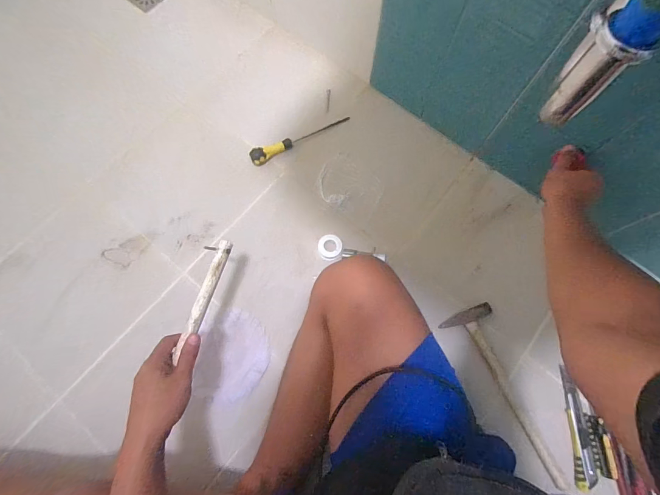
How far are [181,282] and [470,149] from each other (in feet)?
2.269

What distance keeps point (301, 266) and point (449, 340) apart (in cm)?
31.9

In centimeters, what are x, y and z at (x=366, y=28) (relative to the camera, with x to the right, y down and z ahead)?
(10.9, -64.8, 102.5)

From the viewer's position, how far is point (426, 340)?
0.529 meters

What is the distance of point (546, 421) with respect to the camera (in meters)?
0.609

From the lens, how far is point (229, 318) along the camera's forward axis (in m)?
0.666

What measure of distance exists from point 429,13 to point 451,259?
46.0 centimetres

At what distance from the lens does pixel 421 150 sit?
0.791 m

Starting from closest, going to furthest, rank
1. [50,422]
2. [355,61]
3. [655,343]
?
[655,343], [50,422], [355,61]

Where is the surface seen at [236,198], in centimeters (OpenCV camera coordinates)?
(-20.2, -10.5, 74.4)

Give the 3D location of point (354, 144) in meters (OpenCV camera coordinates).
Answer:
(0.056, -0.234, 0.783)

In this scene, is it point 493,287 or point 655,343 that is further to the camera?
point 493,287

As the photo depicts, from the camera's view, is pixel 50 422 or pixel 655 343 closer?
pixel 655 343

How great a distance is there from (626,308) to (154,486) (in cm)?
54.7

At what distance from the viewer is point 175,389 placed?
17.17 inches

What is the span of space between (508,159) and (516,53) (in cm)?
23.6

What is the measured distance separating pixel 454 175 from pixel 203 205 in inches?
21.85

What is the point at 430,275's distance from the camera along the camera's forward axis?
2.337 ft

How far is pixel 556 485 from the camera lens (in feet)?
1.922

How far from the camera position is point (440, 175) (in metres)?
0.779

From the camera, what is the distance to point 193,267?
0.694m

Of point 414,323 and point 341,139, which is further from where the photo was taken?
point 341,139

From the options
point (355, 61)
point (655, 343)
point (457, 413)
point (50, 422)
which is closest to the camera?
point (655, 343)
